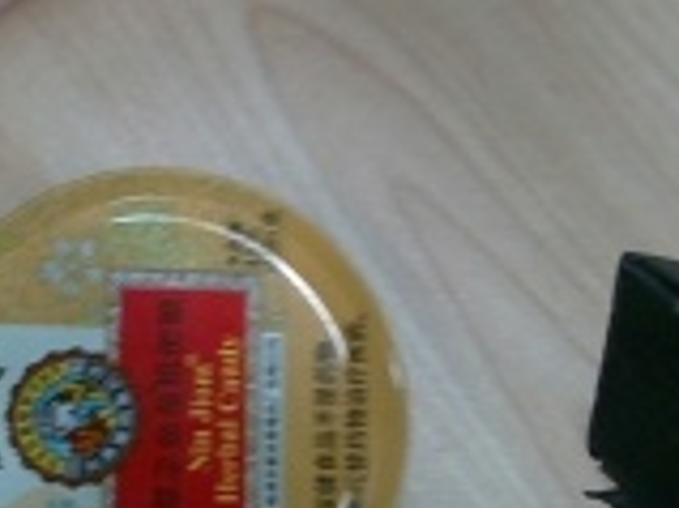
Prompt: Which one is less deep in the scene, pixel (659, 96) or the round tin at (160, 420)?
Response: the round tin at (160, 420)

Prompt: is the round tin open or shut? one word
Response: Shut

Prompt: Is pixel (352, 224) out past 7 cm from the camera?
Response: yes

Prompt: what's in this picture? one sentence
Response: A round gold tin of herbal candy with a red label lies on a pale wood-grain surface, with a black object at the right edge.

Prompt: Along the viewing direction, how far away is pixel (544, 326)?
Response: 16.8 cm

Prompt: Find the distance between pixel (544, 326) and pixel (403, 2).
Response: 6.1 cm

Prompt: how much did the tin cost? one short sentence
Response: Can't tell its price from the photo.

